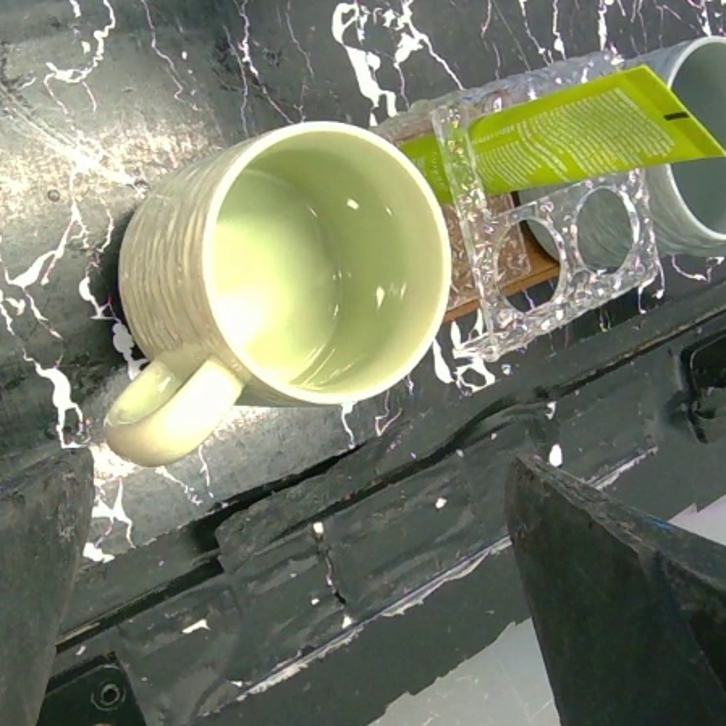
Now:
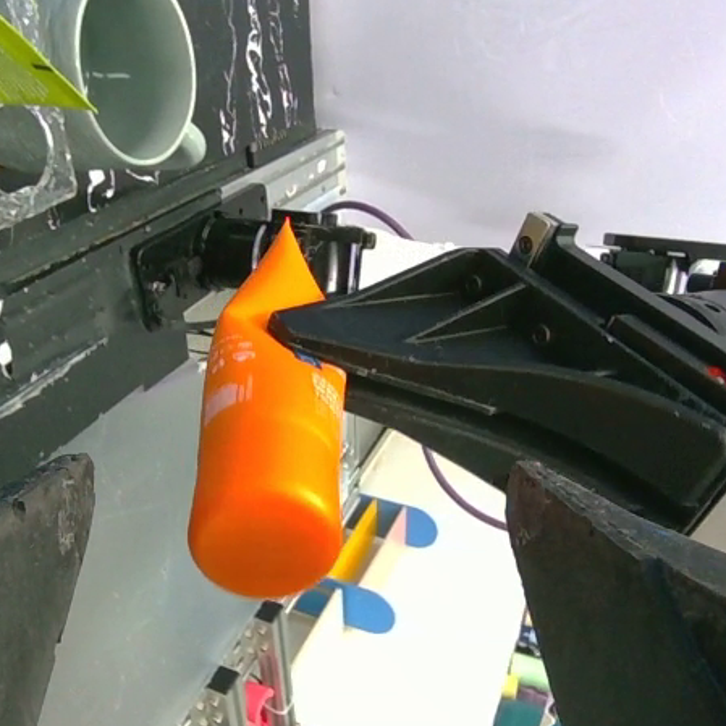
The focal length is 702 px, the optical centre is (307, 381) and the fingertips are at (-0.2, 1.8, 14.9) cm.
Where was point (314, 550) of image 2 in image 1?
out of view
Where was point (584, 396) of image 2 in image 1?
out of view
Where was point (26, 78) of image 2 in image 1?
[653, 134]
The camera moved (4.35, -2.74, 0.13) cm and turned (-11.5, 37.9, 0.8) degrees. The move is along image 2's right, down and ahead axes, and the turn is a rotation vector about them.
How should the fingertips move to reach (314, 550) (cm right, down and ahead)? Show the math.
In image 1: out of view, so can't triangulate
Depth ≈ 13.7 cm
Right of the camera = (x − centre x) × depth ÷ focal length = (314 − 307) × 13.7 ÷ 702 = 0.1 cm
Down from the camera = (y − centre y) × depth ÷ focal length = (550 − 381) × 13.7 ÷ 702 = 3.3 cm
From the fingertips = (right, down, depth) − fingertips = (0.1, 3.3, 13.7) − (-0.2, 1.8, 14.9) = (0.3, 1.5, -1.2) cm
If I closed now, would that point be between the fingertips? yes
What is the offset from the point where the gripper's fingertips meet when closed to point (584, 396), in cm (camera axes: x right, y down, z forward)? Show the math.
In image 1: out of view, so can't triangulate
Depth ≈ 18.5 cm
Right of the camera = (x − centre x) × depth ÷ focal length = (584 − 307) × 18.5 ÷ 702 = 7.3 cm
Down from the camera = (y − centre y) × depth ÷ focal length = (396 − 381) × 18.5 ÷ 702 = 0.4 cm
From the fingertips = (right, down, depth) − fingertips = (7.3, 0.4, 18.5) − (-0.2, 1.8, 14.9) = (7.5, -1.4, 3.6) cm
If I closed now, would that point be between the fingertips? no
